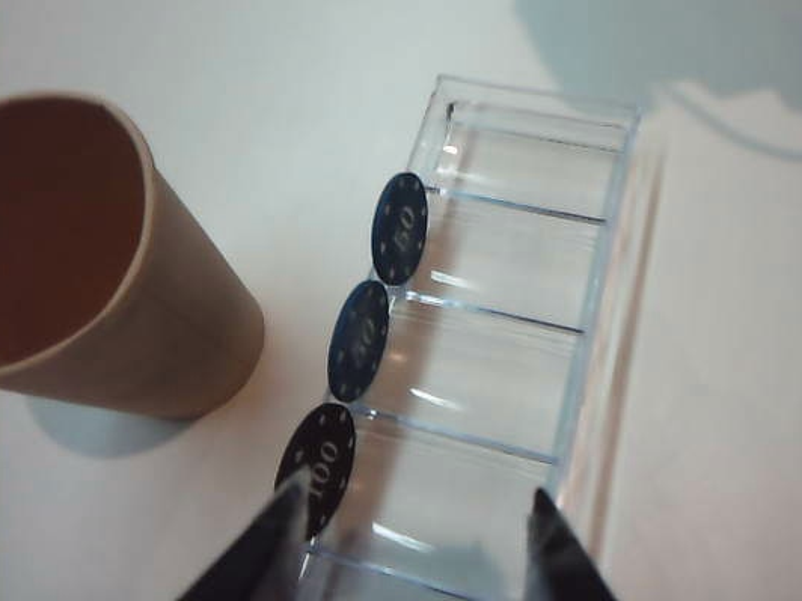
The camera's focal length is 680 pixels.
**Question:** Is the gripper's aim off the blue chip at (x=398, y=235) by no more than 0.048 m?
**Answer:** yes

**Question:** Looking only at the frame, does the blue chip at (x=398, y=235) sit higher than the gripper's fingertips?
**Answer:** yes

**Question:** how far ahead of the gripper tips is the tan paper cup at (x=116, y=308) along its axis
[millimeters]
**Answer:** 58 mm

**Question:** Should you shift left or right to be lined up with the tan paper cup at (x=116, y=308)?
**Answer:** left

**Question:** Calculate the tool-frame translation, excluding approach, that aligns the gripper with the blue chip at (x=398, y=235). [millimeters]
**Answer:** left: 19 mm, down: 28 mm

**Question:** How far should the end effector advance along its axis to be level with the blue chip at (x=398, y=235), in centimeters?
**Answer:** 13 cm

